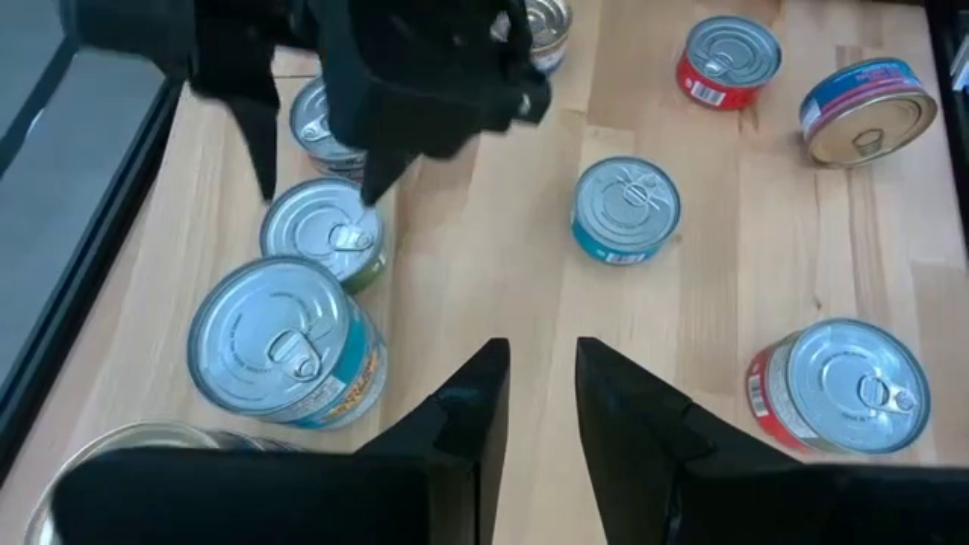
Q: Which vertical edge of the frame is not the closest one to the lid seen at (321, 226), left or right?
A: right
Q: Would the test x < width / 2 evaluate to true for the lid?
A: yes
